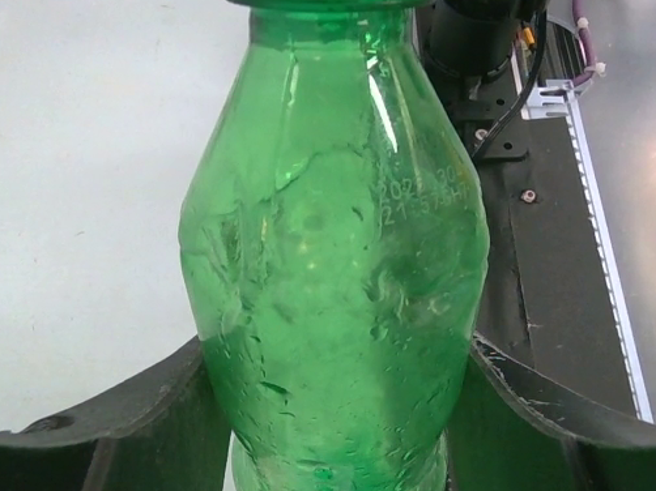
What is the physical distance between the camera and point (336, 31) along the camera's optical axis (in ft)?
0.252

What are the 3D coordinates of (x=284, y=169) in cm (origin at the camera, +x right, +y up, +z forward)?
(-0.7, 1.2, 8.1)

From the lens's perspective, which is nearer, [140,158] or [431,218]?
[431,218]

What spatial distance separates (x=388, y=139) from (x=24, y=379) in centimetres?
33.0

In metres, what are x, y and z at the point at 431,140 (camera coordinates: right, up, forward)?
(0.017, 0.017, 0.084)

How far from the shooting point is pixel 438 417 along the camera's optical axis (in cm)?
10.9

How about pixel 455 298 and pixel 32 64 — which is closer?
pixel 455 298

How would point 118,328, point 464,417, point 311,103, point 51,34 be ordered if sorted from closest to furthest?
point 311,103
point 464,417
point 118,328
point 51,34

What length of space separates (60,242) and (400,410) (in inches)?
13.12

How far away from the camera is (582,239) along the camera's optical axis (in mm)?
347

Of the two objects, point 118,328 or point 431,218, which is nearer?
point 431,218

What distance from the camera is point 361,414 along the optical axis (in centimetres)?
9.7

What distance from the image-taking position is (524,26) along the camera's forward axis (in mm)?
421

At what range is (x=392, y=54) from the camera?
0.261 ft

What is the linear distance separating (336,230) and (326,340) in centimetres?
2.0

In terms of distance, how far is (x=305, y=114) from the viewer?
0.261 ft

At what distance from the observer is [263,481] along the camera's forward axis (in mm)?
120

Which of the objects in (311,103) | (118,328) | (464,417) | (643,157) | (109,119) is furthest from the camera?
(109,119)

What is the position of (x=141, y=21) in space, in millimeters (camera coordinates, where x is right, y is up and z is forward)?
(-160, 192, 450)

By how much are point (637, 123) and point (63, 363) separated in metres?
0.447

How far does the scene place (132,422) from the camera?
76 millimetres

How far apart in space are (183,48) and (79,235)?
7.10 inches

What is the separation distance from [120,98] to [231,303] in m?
0.378
